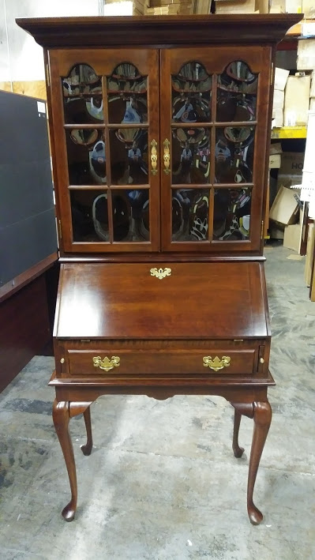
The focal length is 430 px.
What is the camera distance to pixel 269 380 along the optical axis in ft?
4.38

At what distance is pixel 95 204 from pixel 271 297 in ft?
8.34

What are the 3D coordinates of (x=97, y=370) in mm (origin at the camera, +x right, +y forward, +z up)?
(-188, 1355, -284)

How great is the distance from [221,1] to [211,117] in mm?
2230

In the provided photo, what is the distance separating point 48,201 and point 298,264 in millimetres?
2881

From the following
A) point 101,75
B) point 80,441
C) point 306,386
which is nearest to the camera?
point 101,75

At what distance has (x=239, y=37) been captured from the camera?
3.87 ft

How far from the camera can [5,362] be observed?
2.26 meters

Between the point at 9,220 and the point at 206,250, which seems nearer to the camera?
the point at 206,250

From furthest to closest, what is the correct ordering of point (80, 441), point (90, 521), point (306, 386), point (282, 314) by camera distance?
point (282, 314), point (306, 386), point (80, 441), point (90, 521)

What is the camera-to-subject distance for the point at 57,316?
1.34 m

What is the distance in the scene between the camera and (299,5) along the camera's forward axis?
13.5 ft

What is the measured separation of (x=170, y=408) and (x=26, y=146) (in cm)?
154

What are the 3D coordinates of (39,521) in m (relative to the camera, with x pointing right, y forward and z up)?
(-0.41, 1.53, -0.85)

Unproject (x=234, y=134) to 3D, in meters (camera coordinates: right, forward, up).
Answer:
(0.23, 1.30, 0.44)

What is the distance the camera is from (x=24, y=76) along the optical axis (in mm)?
2969

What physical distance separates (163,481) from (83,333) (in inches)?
30.7

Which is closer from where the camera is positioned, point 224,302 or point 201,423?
point 224,302

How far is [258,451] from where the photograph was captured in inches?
54.9

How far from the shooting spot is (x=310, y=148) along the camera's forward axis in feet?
12.0

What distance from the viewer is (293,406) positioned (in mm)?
2193

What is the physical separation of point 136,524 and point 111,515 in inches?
3.9

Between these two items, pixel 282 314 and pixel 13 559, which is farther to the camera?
pixel 282 314
